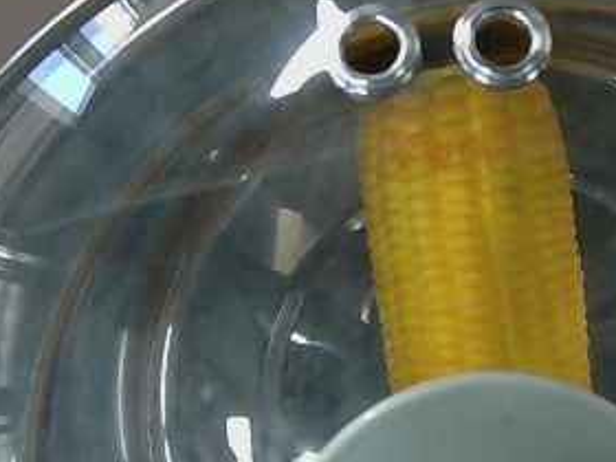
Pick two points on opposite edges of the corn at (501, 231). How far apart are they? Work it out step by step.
True size: about 4.9 cm
Edge pixels: (367, 248), (575, 222)
Size in the image = sqrt((575 - 367)^2 + (248 - 222)^2) = 210 px
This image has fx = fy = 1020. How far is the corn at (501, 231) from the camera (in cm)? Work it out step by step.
Distance from the camera = focal length * true size / size in the image = 1020 * 4.9 / 210 = 23.8 cm
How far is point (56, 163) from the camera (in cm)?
21.7
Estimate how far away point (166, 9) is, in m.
0.210
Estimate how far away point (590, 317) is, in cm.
29.2
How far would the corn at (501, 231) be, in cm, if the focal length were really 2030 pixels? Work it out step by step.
Distance from the camera = focal length * true size / size in the image = 2030 * 4.9 / 210 = 47.4 cm
